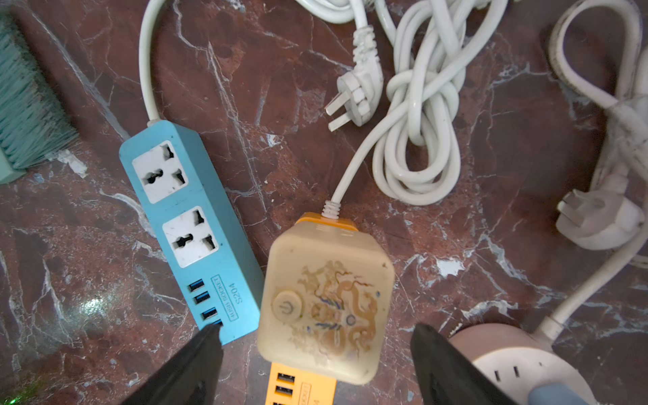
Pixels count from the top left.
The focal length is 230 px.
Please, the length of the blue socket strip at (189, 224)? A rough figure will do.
158 millimeters
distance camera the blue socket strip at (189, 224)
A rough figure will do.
167 millimeters
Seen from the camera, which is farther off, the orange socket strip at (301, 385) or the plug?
the orange socket strip
